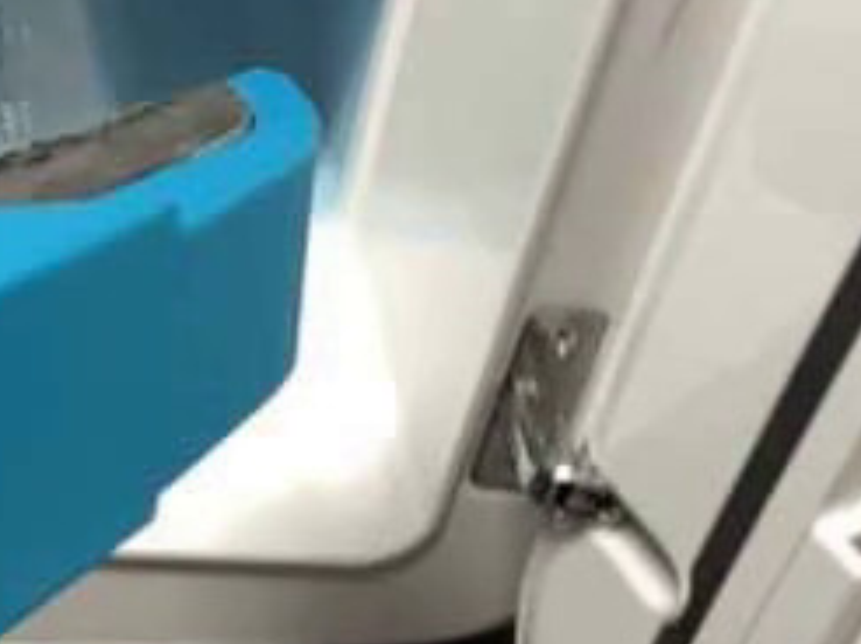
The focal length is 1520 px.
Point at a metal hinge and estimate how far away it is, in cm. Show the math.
Pixel: (533, 449)
Endpoints: (532, 313), (551, 519)
Apparent span = √((551 − 532)² + (519 − 313)²) = 207 px
Real span ≈ 2.8 cm
Depth = focal length × real span / apparent span = 1520 × 2.8 / 207 = 20.6 cm
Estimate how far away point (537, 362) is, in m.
0.21
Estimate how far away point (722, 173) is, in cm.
17.8
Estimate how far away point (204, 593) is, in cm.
23.8
